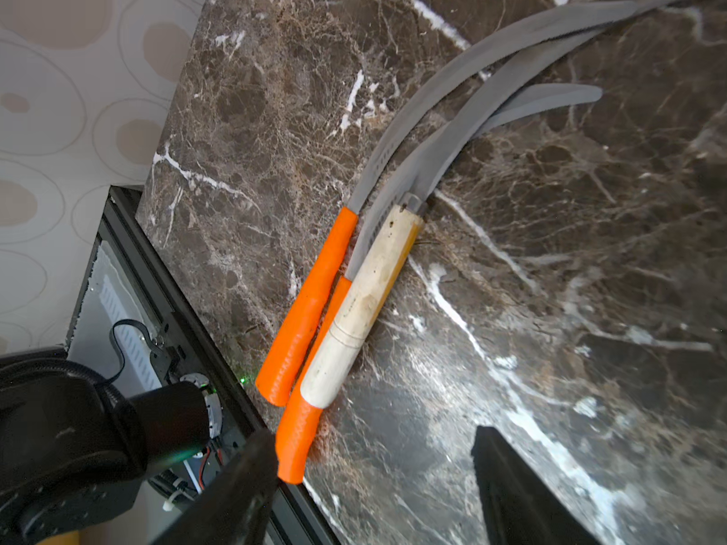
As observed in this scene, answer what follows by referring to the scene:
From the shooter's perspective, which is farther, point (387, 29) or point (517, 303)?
point (387, 29)

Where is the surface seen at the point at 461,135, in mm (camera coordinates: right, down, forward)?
(57, -74, 174)

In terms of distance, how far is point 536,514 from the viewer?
0.200 ft

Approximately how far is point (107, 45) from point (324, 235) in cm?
33.8

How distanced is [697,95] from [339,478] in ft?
0.931

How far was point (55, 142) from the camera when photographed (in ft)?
1.183

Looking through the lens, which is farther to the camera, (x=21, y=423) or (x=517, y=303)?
(x=21, y=423)

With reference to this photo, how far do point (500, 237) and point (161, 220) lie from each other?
0.364 metres

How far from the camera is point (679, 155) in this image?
0.416ft

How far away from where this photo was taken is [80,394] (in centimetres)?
22.2

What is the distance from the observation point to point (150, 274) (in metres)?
0.368

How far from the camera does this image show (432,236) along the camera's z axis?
18.6cm

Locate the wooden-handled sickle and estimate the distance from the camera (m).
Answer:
[365,306], 0.181 m

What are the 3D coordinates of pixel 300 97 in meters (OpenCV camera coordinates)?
(-0.050, -0.129, 0.243)

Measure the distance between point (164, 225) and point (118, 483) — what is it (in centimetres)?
24.0

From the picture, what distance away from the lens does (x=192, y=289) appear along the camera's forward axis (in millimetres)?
325

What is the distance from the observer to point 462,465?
17.7 cm

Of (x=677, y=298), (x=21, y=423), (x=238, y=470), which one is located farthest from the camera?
(x=21, y=423)
